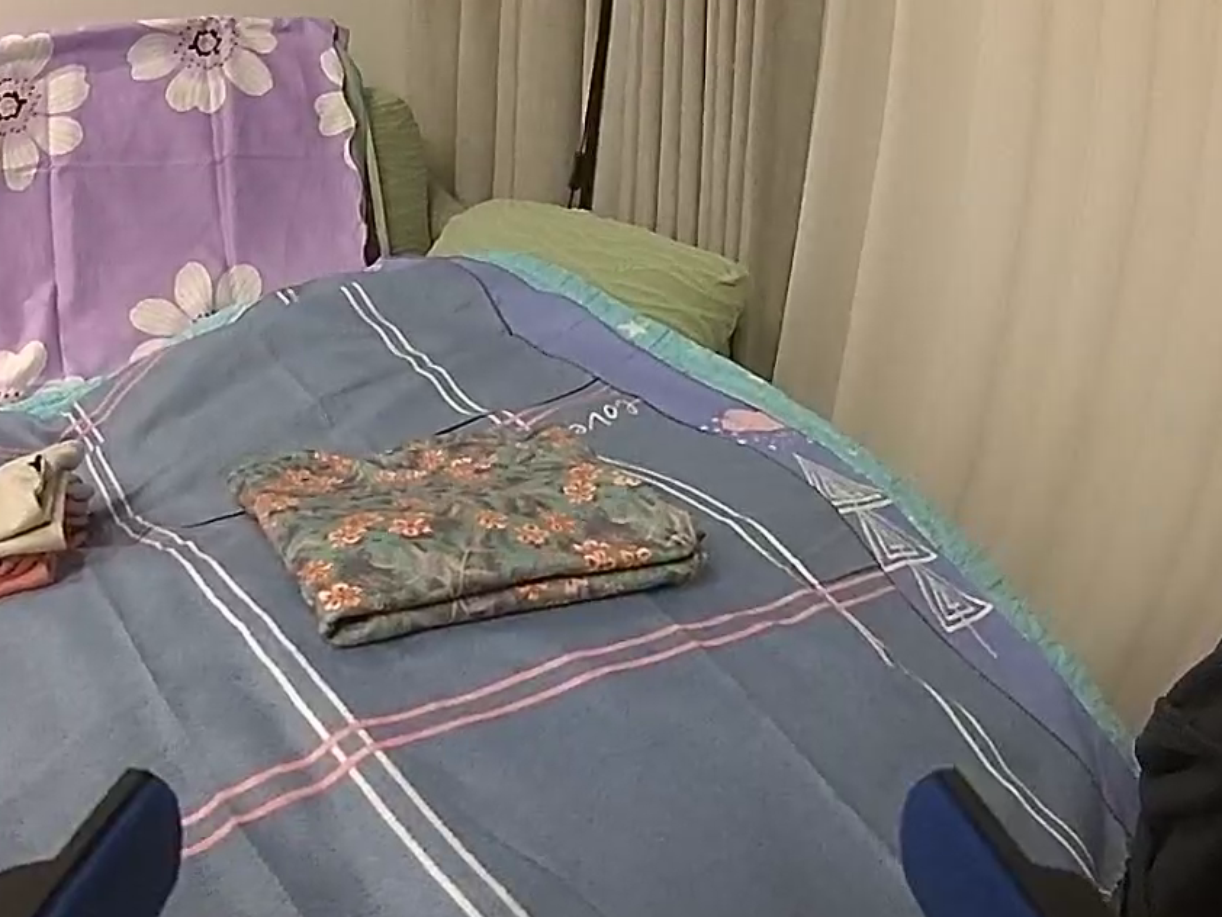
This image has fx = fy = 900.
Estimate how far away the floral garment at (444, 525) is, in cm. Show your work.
True size ~ 21.1 cm
Opposite edges: (280, 557), (647, 487)
Apparent size = sqrt((647 - 280)**2 + (557 - 487)**2) = 374 px
Depth = focal length * true size / apparent size = 900 * 21.1 / 374 = 50.8 cm
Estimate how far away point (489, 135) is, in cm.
139.4
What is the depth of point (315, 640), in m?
0.43
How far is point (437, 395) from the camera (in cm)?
77.5
